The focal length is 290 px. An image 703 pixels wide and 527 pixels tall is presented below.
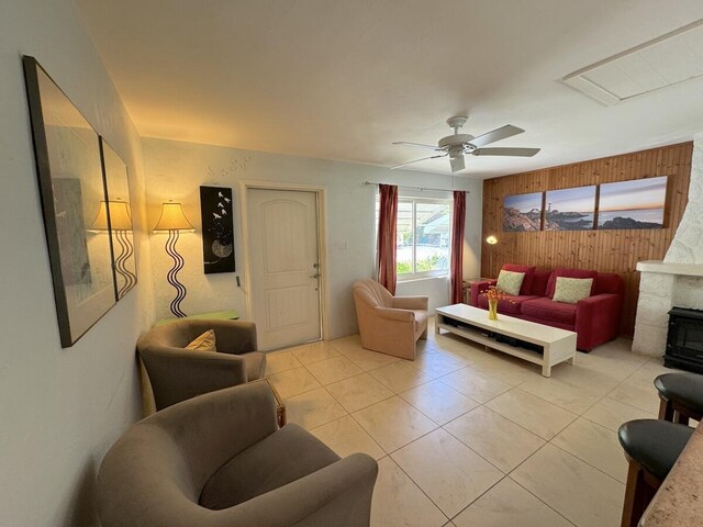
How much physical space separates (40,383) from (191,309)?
240 centimetres

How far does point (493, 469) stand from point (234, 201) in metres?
3.17

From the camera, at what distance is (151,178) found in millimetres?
2709

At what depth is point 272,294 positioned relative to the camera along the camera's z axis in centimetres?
349

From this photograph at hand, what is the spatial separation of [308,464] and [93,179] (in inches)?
58.4

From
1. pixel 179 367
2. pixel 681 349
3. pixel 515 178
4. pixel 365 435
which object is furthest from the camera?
pixel 515 178

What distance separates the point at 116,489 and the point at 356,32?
197 centimetres

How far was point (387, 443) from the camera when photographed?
1958 millimetres

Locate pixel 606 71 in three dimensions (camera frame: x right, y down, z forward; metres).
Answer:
(1.56, -1.17, 1.75)

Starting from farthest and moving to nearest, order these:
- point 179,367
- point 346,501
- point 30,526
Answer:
point 179,367 > point 346,501 > point 30,526

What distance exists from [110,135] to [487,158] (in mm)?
3787

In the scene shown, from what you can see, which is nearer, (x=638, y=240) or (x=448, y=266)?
(x=638, y=240)

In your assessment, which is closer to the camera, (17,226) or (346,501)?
(17,226)

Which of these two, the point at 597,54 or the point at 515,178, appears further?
the point at 515,178

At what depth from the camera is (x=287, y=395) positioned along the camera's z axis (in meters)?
2.55

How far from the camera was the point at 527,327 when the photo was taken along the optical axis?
3.14 meters

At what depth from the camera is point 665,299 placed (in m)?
3.11

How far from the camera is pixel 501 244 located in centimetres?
512

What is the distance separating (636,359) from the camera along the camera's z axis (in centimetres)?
312

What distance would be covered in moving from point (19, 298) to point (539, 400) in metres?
3.11

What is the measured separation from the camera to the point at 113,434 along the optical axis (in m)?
1.27

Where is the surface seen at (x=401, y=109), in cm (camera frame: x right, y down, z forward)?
(39, -120, 222)

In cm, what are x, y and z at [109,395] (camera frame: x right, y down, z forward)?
(-107, 59, 126)
